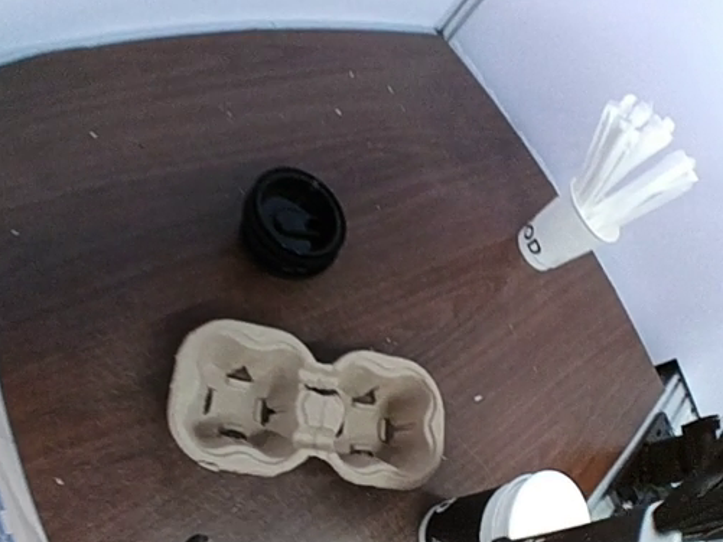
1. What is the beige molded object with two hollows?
It is a two-cup drink carrier.
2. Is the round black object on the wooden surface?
Yes, it is.
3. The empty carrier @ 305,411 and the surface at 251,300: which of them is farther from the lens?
The surface at 251,300
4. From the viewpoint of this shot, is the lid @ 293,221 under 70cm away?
Yes
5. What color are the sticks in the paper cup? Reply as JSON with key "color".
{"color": "white"}
